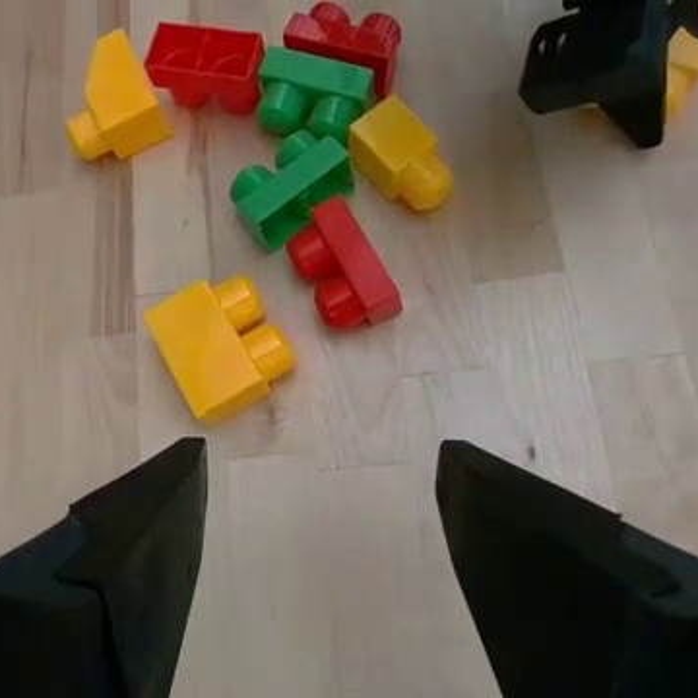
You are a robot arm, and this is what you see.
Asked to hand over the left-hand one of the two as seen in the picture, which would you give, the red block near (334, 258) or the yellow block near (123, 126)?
the yellow block
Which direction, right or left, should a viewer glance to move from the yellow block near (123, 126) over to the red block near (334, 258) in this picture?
right
